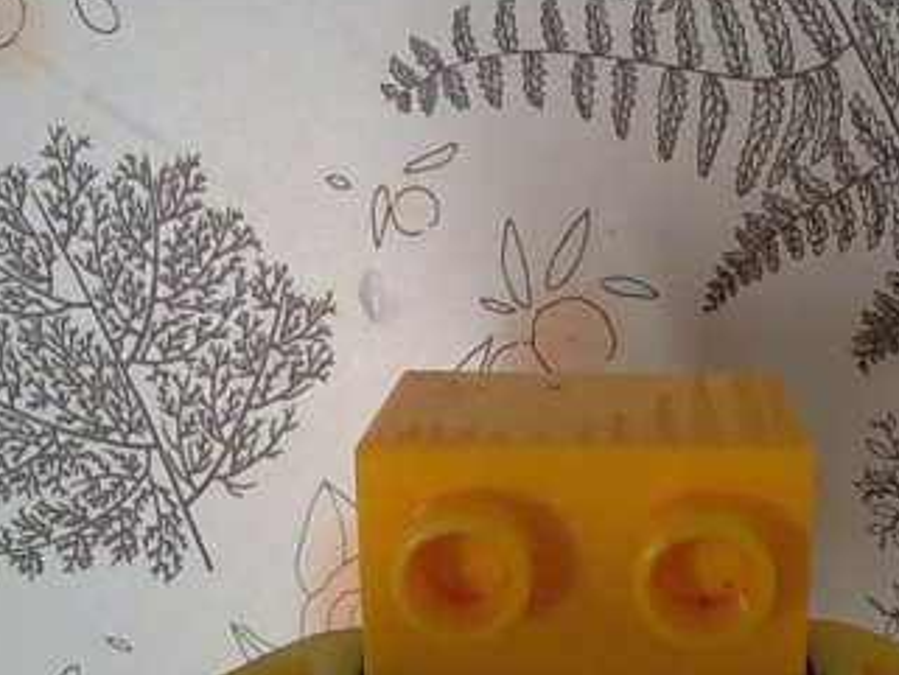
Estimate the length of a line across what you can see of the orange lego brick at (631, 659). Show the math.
Real size: about 3.3 cm
Edge pixels: (365, 659), (805, 659)
Apparent size = 805 - 365 = 440 px
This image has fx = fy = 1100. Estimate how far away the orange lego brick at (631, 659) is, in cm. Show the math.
Distance from the camera = focal length * real size / apparent size = 1100 * 3.3 / 440 = 8.2 cm
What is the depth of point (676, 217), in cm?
12.9
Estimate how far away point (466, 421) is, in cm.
8.6
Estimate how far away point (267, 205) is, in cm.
13.4
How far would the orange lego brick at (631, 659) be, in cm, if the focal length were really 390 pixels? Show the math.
Distance from the camera = focal length * real size / apparent size = 390 * 3.3 / 440 = 2.9 cm
